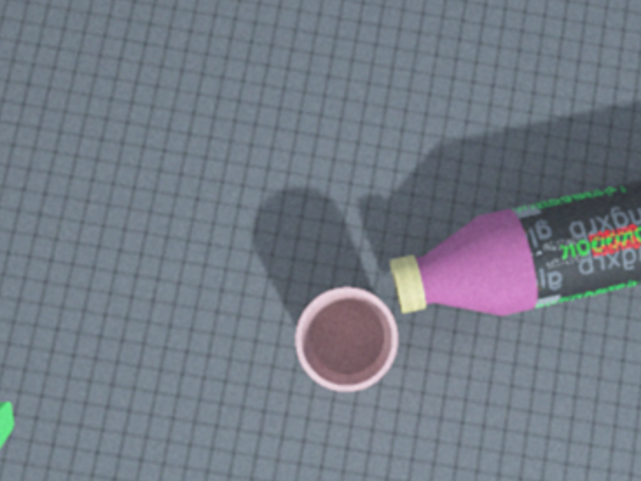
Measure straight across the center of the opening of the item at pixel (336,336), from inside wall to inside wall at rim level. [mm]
Around 47 mm.
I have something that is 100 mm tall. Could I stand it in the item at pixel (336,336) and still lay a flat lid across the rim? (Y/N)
N.
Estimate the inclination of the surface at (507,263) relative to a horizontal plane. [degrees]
Around 4°.
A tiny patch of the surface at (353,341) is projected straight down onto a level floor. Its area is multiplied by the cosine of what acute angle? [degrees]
Around 0°.
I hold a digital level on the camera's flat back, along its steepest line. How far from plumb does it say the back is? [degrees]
Around 84°.
